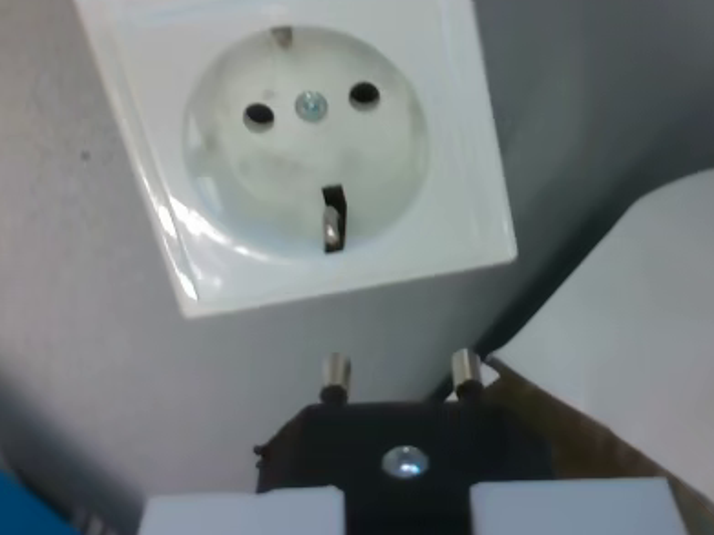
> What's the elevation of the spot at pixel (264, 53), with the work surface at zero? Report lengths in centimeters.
3.8
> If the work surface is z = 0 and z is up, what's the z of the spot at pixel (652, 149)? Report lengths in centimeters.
0.0
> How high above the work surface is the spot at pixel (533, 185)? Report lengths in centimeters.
0.0
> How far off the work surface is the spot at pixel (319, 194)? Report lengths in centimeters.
3.6
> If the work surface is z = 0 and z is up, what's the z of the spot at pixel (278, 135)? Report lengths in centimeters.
3.4
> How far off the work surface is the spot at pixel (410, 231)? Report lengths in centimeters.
5.2
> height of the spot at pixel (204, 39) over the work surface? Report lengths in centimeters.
5.0
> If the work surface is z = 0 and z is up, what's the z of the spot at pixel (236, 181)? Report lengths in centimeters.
4.2
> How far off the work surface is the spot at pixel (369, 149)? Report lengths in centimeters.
3.6
